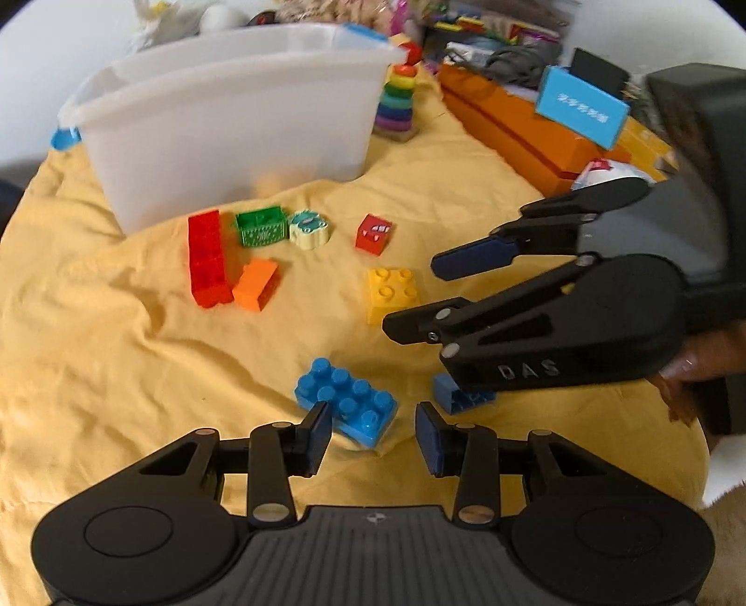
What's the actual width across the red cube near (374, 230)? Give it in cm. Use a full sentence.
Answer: The physical width of the red cube near (374, 230) comes out to 2.2 centimeters.
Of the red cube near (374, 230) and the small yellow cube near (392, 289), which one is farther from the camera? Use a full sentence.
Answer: Looking at the small yellow cube near (392, 289) and the red cube near (374, 230), the one further back is the red cube.
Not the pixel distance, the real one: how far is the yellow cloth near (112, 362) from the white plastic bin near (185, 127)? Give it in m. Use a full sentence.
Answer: A straight line from the yellow cloth near (112, 362) to the white plastic bin near (185, 127) would be 0.160 meters long.
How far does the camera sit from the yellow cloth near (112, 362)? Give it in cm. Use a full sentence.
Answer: The distance from the camera to the yellow cloth near (112, 362) is 16.8 centimeters.
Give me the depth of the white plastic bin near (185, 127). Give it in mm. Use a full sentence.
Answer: From the viewpoint of this photo, the white plastic bin near (185, 127) is 179 millimeters away.
